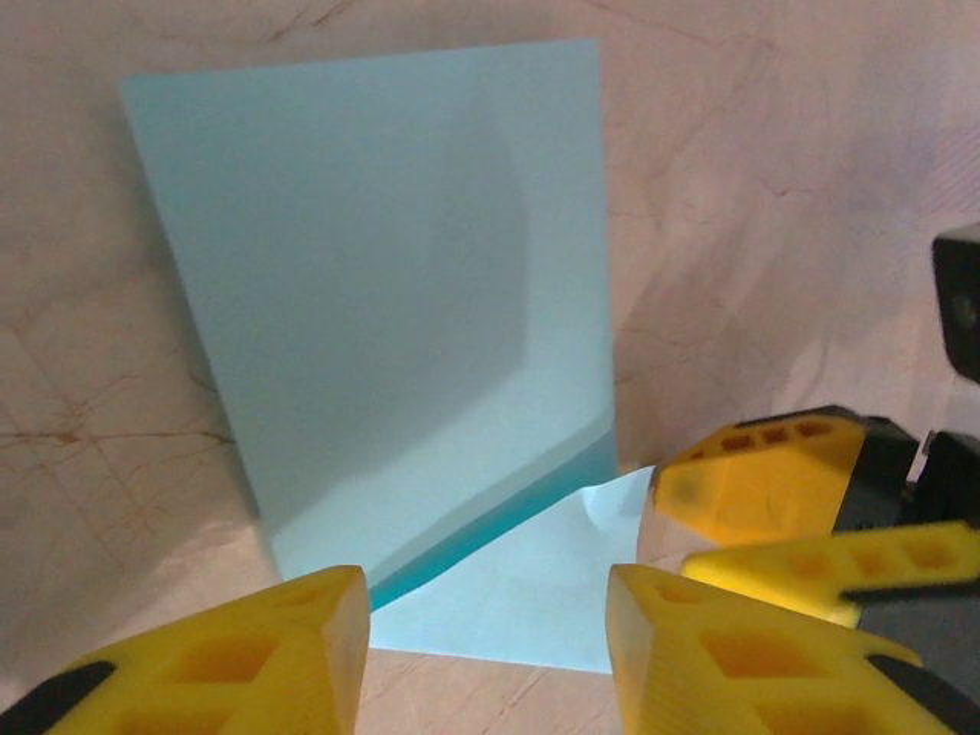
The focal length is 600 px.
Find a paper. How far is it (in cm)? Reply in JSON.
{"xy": [398, 291], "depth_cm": 12.3}
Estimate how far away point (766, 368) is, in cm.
25.6
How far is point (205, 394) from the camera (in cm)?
10.1
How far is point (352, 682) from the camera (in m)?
0.09
